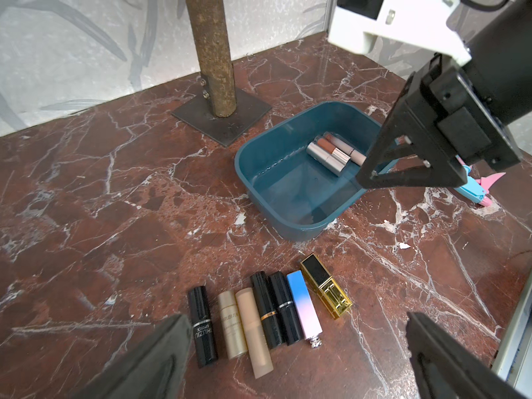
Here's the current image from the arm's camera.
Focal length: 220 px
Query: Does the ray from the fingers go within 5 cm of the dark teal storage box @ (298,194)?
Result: No
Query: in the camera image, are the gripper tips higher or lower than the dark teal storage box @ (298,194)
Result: Lower
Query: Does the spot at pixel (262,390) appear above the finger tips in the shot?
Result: No
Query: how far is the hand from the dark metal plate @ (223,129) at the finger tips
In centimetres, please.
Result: Around 40.0 cm
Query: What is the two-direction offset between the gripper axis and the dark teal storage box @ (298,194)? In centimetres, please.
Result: Right: 0.4 cm, down: 7.3 cm
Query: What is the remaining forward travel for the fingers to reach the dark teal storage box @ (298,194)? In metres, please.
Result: Around 0.266 m
